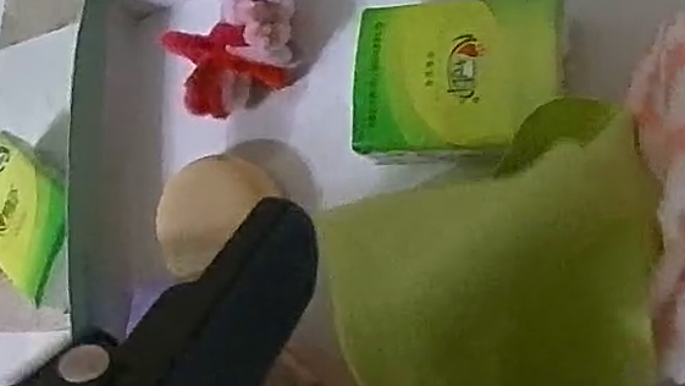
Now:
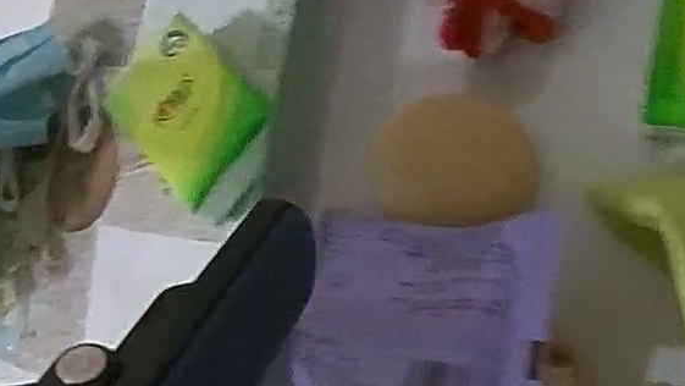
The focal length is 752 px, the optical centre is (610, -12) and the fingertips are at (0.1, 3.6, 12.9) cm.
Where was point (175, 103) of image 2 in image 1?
[8, 213]
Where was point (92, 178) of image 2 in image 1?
out of view
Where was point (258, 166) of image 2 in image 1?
[66, 257]
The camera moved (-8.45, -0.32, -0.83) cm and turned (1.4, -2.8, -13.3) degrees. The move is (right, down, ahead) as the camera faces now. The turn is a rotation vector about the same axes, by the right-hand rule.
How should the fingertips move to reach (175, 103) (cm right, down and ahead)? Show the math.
Same point in image 1: (8, 213)
Lens distortion: too large to triangulate
Estimated depth ≈ 22.9 cm
Right of the camera ≈ -15.2 cm
Down from the camera ≈ 4.0 cm
From the fingertips = (right, down, depth) − fingertips = (-15.2, 4.0, 22.9) − (0.1, 3.6, 12.9) = (-15.3, 0.4, 10.0) cm
Between the fingers? no
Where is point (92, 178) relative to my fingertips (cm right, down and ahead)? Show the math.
Same point in image 1: out of view, so can't triangulate
Estimated depth ≈ 24.0 cm
Right of the camera ≈ -20.6 cm
Down from the camera ≈ 7.6 cm
From the fingertips = (right, down, depth) − fingertips = (-20.6, 7.6, 24.0) − (0.1, 3.6, 12.9) = (-20.7, 4.0, 11.1) cm
Between the fingers? no
